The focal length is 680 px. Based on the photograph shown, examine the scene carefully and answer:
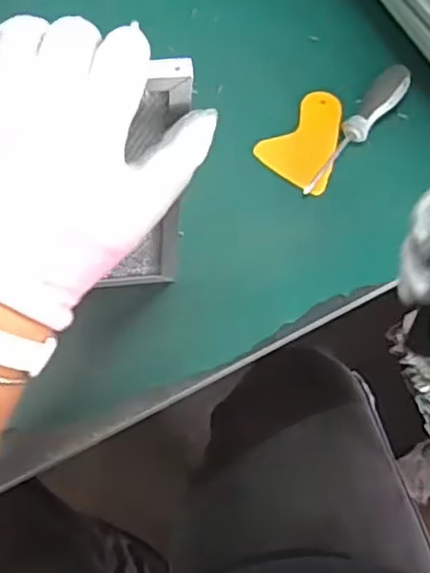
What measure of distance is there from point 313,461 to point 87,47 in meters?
0.49

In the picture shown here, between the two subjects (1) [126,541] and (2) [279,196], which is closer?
(2) [279,196]

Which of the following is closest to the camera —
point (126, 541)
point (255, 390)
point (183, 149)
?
point (183, 149)

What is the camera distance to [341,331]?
1332 millimetres

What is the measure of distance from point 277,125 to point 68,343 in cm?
27.0

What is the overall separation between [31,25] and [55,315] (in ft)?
0.45

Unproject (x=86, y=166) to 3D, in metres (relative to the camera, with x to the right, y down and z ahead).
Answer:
(-0.061, -0.057, 0.318)

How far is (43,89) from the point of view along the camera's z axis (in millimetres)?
302

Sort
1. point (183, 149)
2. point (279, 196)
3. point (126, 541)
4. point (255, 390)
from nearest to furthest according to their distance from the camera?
point (183, 149), point (279, 196), point (255, 390), point (126, 541)

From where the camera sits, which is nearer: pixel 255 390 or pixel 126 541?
pixel 255 390

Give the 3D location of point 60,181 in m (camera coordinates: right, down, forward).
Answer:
(-0.074, -0.050, 0.318)

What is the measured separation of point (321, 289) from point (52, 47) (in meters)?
0.33

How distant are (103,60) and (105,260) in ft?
0.32

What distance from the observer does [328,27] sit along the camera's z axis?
2.154ft

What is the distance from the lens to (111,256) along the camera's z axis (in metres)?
0.34

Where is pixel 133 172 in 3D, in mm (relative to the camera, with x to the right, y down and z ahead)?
(-40, -56, 329)

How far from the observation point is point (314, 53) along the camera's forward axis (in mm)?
648

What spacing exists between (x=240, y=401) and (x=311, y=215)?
0.924ft

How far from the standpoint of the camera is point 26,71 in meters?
0.30

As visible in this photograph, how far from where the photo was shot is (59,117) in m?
0.31

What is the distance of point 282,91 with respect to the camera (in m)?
0.64

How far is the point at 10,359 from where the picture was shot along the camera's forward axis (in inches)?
12.85
